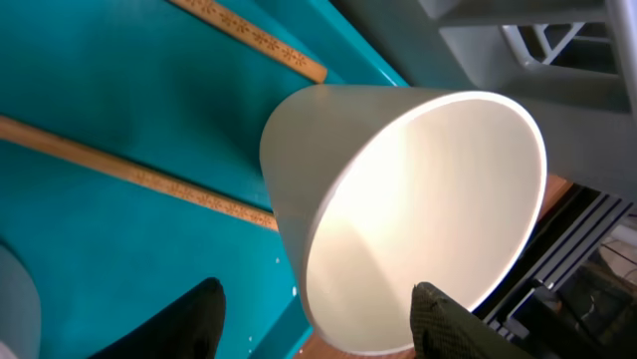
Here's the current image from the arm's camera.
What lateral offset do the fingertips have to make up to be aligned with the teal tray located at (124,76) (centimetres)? 6.8cm to the left
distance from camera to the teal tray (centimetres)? 11.2cm
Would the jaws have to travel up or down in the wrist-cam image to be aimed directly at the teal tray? up
